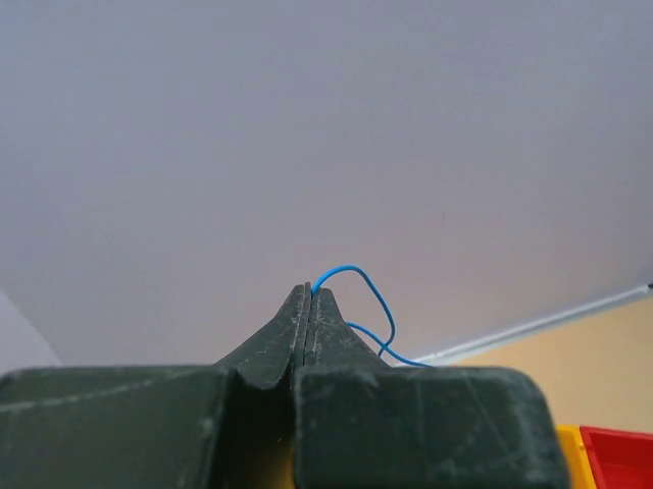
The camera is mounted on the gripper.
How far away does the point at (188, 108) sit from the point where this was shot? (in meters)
0.474 m

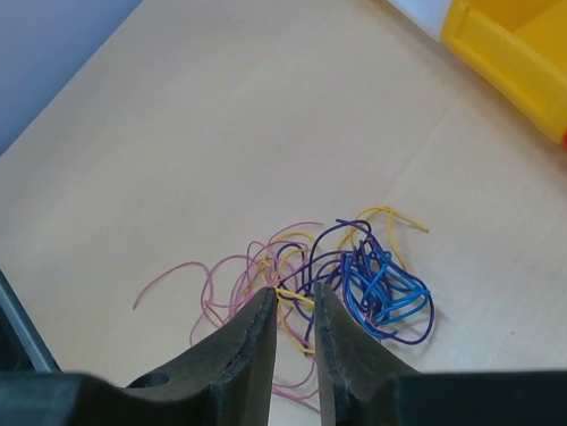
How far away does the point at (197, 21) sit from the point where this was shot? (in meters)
0.543 m

